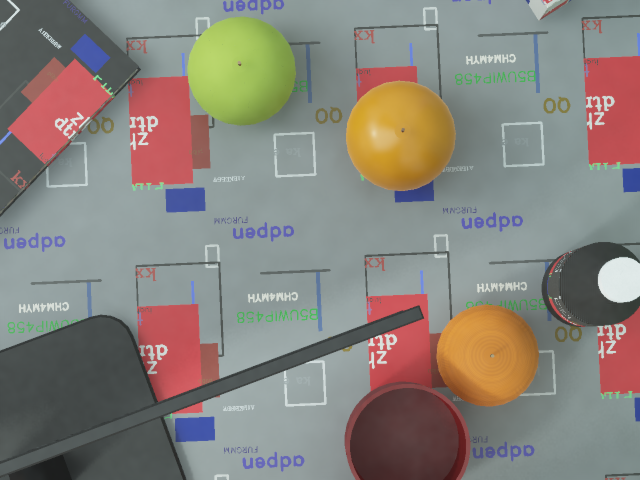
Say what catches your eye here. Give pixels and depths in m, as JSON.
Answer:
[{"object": "bottle", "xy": [593, 285], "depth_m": 1.400}]

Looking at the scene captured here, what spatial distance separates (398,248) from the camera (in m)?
1.593

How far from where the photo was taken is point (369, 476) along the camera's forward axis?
62.22 inches

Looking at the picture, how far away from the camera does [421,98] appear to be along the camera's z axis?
1531 mm

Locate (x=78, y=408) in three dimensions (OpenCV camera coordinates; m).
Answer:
(-0.187, 0.131, 1.577)

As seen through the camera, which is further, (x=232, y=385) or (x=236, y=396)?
(x=236, y=396)

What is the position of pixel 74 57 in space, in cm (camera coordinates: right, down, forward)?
(-19.1, -14.2, 158.1)

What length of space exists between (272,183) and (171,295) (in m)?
0.118

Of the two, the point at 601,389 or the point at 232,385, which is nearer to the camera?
the point at 232,385

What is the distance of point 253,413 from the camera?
5.206 feet

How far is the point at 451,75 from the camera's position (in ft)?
5.249

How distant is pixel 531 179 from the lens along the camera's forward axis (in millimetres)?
1596

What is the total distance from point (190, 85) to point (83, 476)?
313mm

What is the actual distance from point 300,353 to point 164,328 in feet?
1.611

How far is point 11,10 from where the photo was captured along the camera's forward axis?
158.3 cm

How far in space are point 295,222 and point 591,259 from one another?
0.269 m

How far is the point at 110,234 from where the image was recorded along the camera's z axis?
1.594m
